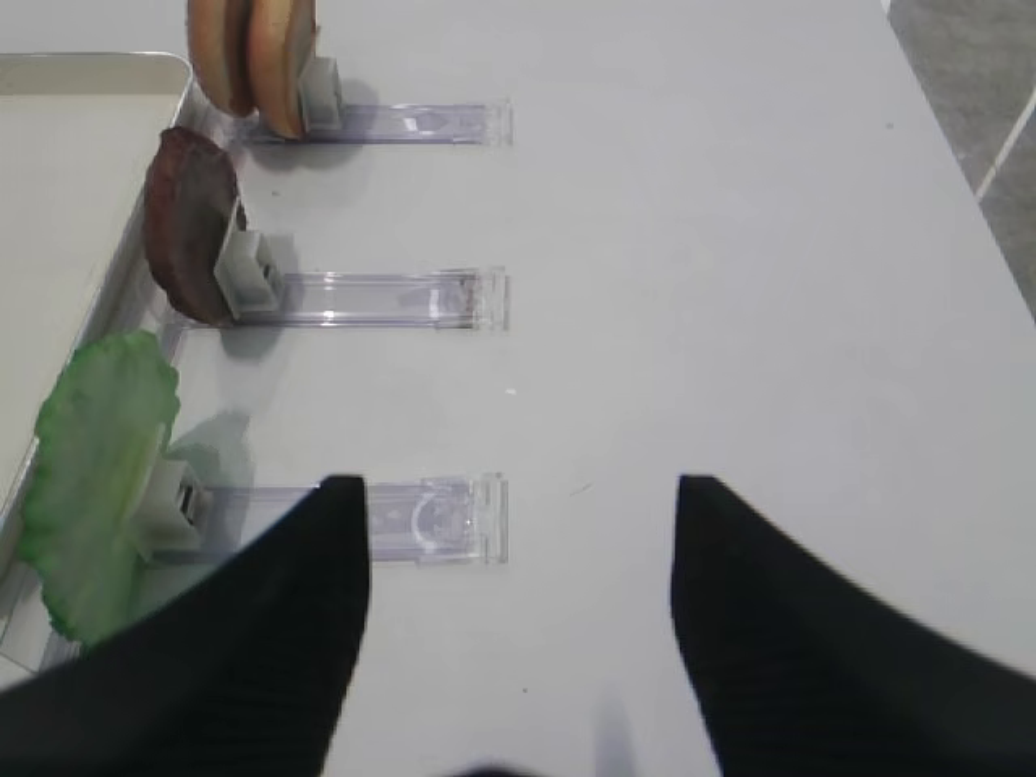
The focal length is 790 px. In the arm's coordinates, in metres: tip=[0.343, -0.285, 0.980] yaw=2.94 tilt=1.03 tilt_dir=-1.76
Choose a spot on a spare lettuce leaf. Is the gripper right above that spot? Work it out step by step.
Spare lettuce leaf: pixel (96, 476)
Spot straight below the gripper: (528, 768)
Gap right in the picture ~ -0.137 m
Gap up in the picture ~ 0.072 m
Picture right, in the arm's axes = (cos(yaw), sin(yaw)) = (cos(2.94), sin(2.94)) = (-0.980, 0.200)
Picture up, in the arm's axes = (-sin(yaw), cos(yaw)) = (-0.200, -0.980)
Move = gap right * picture right + gap up * picture up = -0.137 * (-0.980, 0.200) + 0.072 * (-0.200, -0.980) = (0.120, -0.098) m
Target = tip + move = (0.343, -0.285) + (0.120, -0.098) = (0.463, -0.383) m
Length of the move = sqrt(0.120**2 + (-0.098)**2) = 0.155 m
Lined up (within 0.02 m)? 0.155 >= 0.02, so no
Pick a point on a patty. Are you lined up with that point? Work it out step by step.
Patty: pixel (186, 224)
Spot straight below the gripper: (528, 768)
Gap right in the picture ~ -0.136 m
Gap up in the picture ~ 0.186 m
Picture right, in the arm's axes = (cos(yaw), sin(yaw)) = (cos(2.94), sin(2.94)) = (-0.980, 0.200)
Picture up, in the arm's axes = (-sin(yaw), cos(yaw)) = (-0.200, -0.980)
Move = gap right * picture right + gap up * picture up = -0.136 * (-0.980, 0.200) + 0.186 * (-0.200, -0.980) = (0.096, -0.209) m
Target = tip + move = (0.343, -0.285) + (0.096, -0.209) = (0.439, -0.494) m
Length of the move = sqrt(0.096**2 + (-0.209)**2) = 0.230 m
Lined up (within 0.02 m)? 0.230 >= 0.02, so no
